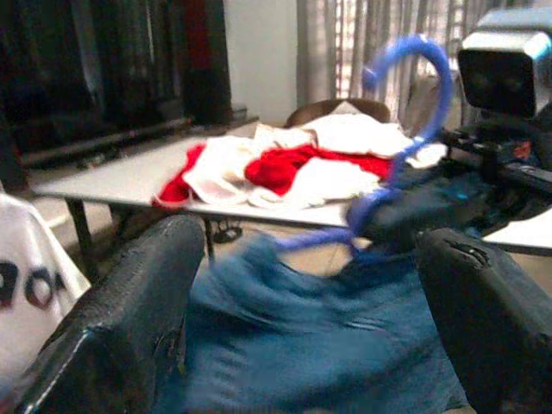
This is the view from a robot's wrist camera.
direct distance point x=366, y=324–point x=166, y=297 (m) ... 0.121
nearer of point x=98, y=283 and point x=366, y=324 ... point x=98, y=283
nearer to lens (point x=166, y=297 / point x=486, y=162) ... point x=166, y=297
